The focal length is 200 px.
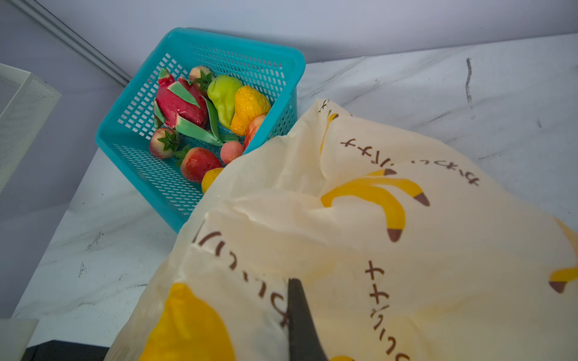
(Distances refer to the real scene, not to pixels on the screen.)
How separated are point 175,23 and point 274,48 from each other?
0.913ft

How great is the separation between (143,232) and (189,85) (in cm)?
28.4

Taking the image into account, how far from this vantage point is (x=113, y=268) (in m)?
0.396

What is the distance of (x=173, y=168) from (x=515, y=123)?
1.759 feet

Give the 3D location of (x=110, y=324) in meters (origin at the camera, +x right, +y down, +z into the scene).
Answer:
(-0.307, 0.246, 0.355)

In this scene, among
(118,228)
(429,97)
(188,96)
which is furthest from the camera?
(118,228)

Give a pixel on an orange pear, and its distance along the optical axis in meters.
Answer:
(248, 107), 0.331 meters

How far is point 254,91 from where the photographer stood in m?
0.335

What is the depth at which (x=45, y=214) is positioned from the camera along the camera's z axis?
20.46 inches

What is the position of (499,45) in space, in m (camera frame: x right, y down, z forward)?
(0.297, -0.168, 0.280)

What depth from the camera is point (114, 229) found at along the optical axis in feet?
1.421

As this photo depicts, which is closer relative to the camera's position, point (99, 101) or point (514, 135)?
point (514, 135)

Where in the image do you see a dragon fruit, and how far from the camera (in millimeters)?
[181, 106], 361 millimeters

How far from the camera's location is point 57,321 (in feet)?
1.313

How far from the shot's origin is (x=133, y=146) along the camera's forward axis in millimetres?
418

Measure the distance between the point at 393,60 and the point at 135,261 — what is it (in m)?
0.569

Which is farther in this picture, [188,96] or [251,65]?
[188,96]

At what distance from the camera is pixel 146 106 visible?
424 millimetres

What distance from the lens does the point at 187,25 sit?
41.5cm

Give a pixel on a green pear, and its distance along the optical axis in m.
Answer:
(223, 97), 0.361 m
